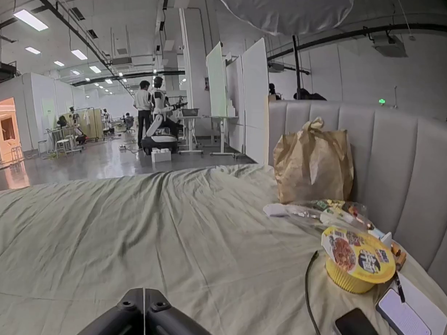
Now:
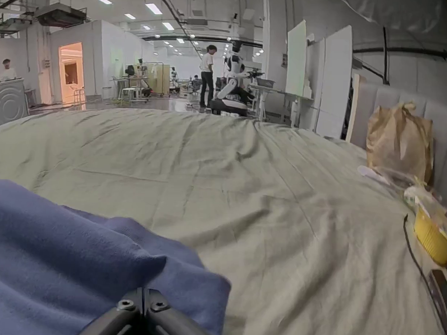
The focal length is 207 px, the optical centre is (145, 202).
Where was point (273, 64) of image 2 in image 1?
[197, 89]
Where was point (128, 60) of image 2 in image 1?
[60, 110]
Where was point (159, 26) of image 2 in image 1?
[86, 70]
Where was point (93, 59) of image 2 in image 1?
[26, 113]
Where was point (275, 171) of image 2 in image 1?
[156, 257]
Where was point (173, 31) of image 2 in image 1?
[101, 73]
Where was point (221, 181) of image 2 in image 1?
[97, 289]
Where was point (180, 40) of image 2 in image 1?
[108, 80]
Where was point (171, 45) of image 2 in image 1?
[101, 86]
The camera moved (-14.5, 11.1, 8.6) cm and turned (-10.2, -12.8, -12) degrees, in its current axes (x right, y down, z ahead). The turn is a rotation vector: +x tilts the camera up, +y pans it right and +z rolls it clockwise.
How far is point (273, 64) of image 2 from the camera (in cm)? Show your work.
Same point in image 1: (197, 89)
Lens distortion: too large to triangulate
Depth by eye ≈ 376.9 cm
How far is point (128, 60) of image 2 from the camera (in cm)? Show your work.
Same point in image 1: (60, 110)
Lens distortion: too large to triangulate
Depth by eye ≈ 618.3 cm
